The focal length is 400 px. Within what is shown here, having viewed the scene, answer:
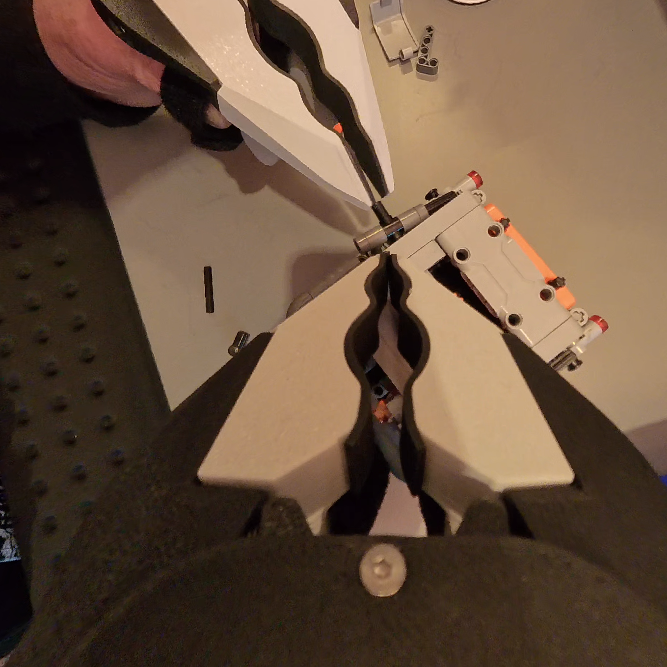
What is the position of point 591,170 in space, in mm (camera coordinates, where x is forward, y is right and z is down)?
(237, 176, -111)

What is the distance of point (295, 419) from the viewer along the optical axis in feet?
0.252

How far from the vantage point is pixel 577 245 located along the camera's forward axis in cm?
23.8

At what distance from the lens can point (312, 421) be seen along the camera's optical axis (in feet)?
0.250

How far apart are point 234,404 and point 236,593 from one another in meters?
0.034

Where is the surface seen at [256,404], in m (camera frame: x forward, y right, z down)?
(0.080, -0.014, 0.013)

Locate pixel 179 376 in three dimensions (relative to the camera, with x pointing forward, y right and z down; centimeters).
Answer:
(27.9, -9.7, 2.6)

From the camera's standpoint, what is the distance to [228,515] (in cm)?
6.4

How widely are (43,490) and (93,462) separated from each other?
3.2 centimetres

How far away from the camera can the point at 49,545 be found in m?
0.265

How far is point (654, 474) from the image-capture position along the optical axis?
0.060 meters

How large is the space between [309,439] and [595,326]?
135 mm

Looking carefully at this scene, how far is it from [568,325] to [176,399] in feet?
0.779

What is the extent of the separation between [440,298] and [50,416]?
26.2 centimetres

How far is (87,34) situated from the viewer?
0.593 ft

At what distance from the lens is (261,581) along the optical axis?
2.08 inches

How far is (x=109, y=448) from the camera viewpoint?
263mm
